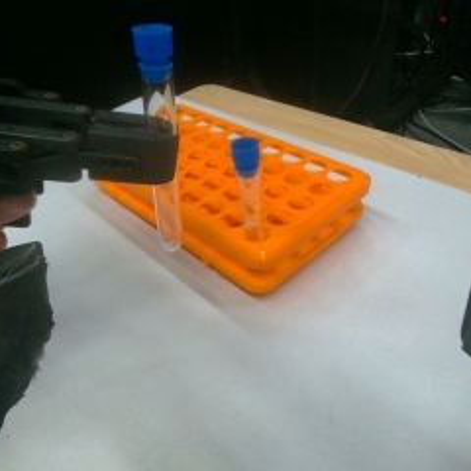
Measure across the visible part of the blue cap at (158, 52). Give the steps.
True size ≈ 1.4 cm
Opposite edges: (136, 52), (171, 52)
Size in the image = 171 - 136 = 35 px
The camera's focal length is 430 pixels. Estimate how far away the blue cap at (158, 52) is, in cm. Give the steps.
Depth = focal length × true size / size in the image = 430 × 1.4 / 35 = 17.2 cm
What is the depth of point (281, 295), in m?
0.30
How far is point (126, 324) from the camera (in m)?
0.29
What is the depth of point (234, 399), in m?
0.24
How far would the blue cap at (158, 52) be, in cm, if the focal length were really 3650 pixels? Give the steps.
Depth = focal length × true size / size in the image = 3650 × 1.4 / 35 = 146.0 cm
